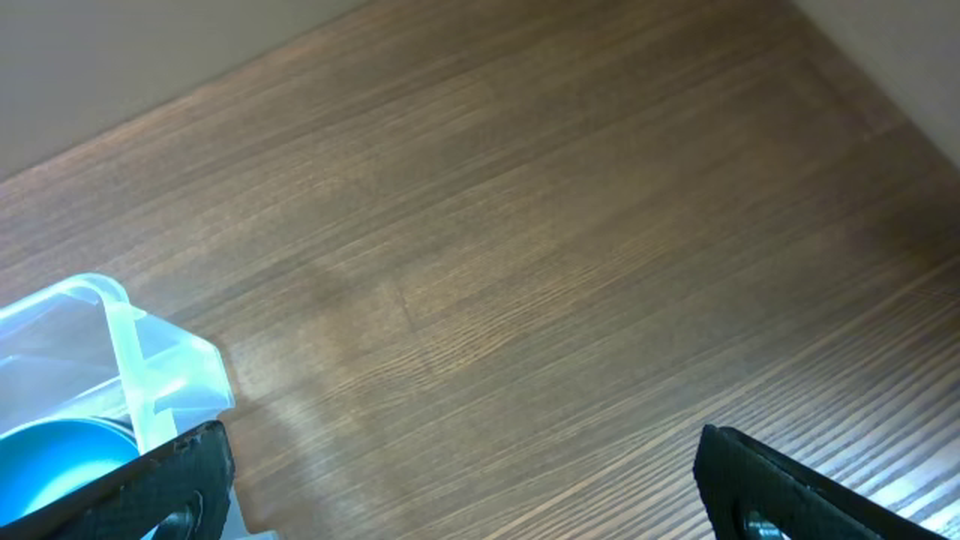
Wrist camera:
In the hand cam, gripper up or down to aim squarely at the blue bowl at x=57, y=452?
Down
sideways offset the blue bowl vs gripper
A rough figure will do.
30 centimetres left
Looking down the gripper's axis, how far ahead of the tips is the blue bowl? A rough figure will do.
Approximately 19 centimetres
